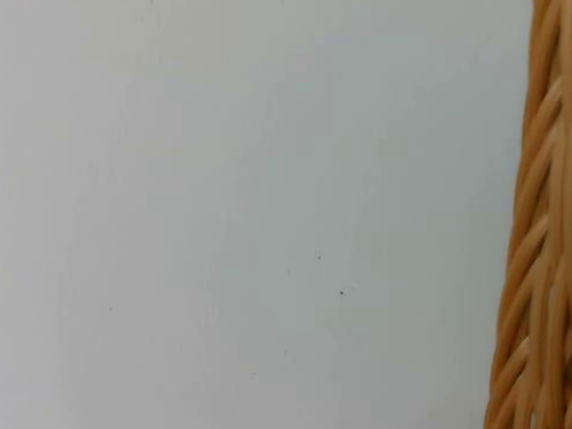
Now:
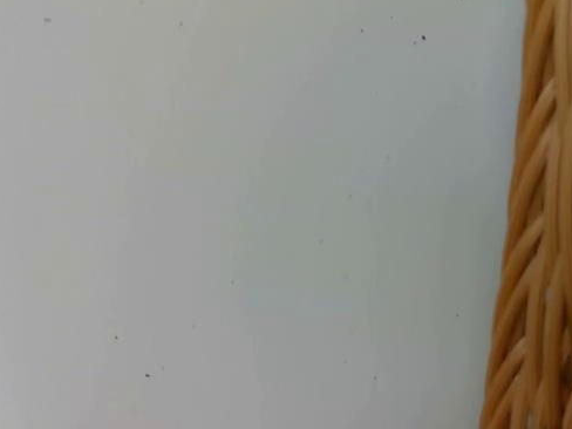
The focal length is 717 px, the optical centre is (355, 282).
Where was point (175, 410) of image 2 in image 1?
[360, 317]
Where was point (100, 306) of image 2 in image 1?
[307, 220]
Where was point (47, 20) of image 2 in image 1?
out of view
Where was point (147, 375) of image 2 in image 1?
[340, 284]
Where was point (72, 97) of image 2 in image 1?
[296, 37]
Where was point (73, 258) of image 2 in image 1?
[289, 177]
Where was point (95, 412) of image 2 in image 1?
[298, 311]
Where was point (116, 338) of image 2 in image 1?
[318, 249]
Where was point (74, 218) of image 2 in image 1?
[292, 142]
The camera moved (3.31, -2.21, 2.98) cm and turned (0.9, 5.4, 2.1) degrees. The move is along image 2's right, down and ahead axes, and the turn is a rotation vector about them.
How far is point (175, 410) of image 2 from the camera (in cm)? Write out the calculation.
Match in image 1: (360, 317)
Lens distortion: small
Corrected for the turn = (360, 317) rotated by (-0.9, -5.4, -2.1) degrees = (294, 329)
Disparity in x = 294 − 175 = 119 px
Pixels from centre = 294 − 355 = -61 px
Depth = (focal length × move right − pixels from centre × move ahead) / disparity = (717 × 3.31 − (-61) × 2.98) / 119 = (2373.27 − (-181.78)) / 119 = 2555.05 / 119 = 21.5 cm
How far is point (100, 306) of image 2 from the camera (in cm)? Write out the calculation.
Match in image 1: (307, 220)
Lens distortion: small
Corrected for the turn = (307, 220) rotated by (-0.9, -5.4, -2.1) degrees = (237, 234)
Disparity in x = 237 − 100 = 137 px
Pixels from centre = 237 − 355 = -118 px
Depth = (focal length × move right − pixels from centre × move ahead) / disparity = (717 × 3.31 − (-118) × 2.98) / 137 = (2373.27 − (-351.64)) / 137 = 2724.91 / 137 = 19.9 cm
